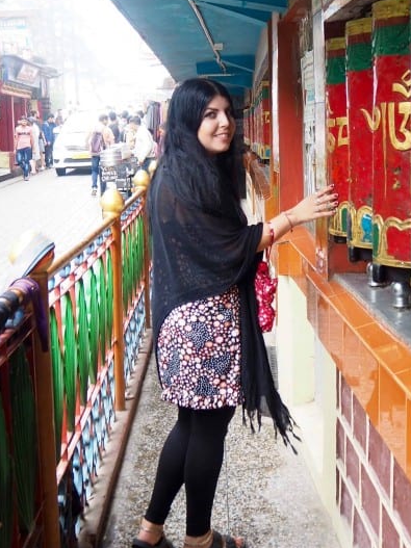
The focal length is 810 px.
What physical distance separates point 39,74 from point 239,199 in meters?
37.0

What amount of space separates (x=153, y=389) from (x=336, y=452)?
7.66 ft

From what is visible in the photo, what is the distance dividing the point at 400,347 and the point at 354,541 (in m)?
1.30

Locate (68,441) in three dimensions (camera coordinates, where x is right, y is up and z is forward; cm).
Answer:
(-52, -64, 322)

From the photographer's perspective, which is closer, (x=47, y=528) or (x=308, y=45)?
(x=47, y=528)

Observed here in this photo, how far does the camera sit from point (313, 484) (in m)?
3.93

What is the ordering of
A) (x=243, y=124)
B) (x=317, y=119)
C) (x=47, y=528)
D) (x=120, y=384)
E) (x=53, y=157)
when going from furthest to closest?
(x=53, y=157) → (x=243, y=124) → (x=120, y=384) → (x=317, y=119) → (x=47, y=528)

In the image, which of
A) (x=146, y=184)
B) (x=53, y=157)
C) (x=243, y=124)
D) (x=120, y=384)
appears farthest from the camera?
(x=53, y=157)

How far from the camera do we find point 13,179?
26845 mm

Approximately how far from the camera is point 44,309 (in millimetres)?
2656

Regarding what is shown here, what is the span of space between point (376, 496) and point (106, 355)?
2085mm

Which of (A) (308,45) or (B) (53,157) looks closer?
(A) (308,45)

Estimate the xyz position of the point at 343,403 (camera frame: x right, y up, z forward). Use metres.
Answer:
(0.56, -0.53, 3.30)

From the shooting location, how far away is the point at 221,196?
9.36ft

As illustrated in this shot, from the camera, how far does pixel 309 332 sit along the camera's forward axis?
4.97 metres

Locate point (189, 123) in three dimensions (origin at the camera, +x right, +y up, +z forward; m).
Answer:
(-0.05, 0.53, 2.84)

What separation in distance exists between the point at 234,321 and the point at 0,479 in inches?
43.1

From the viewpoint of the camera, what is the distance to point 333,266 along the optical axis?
3.13 meters

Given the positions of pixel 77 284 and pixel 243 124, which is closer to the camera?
pixel 77 284

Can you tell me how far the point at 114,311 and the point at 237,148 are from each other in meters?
2.09

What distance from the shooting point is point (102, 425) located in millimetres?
4160

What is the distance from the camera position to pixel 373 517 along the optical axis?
2.82 m

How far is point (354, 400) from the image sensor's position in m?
3.07
